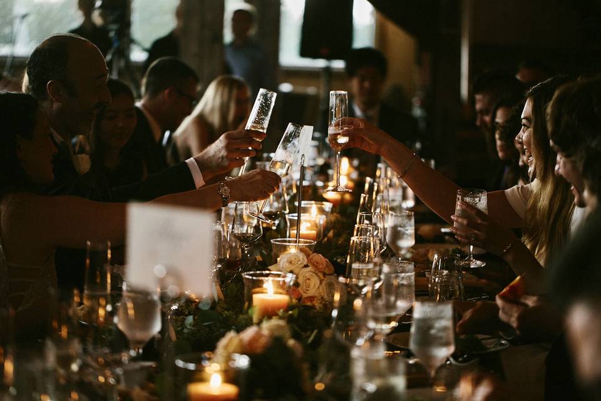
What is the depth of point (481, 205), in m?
2.57
